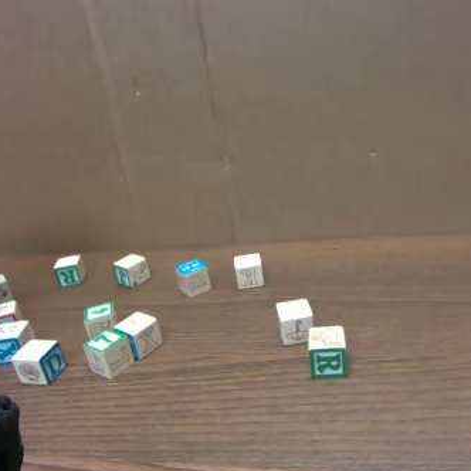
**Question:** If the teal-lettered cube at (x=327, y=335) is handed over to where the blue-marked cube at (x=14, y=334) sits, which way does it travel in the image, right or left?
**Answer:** Left

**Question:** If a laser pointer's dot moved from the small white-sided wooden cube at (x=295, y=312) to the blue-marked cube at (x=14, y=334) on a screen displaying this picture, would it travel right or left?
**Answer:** Left

